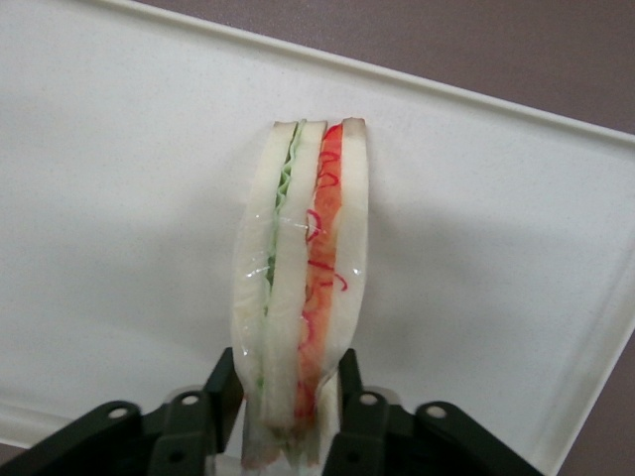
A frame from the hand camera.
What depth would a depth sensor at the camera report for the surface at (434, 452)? 10.0 cm or so.
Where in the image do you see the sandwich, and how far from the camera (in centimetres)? (298, 287), 13.7 cm
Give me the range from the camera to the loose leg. I can't find the loose leg in this picture.
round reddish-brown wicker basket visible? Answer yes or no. no
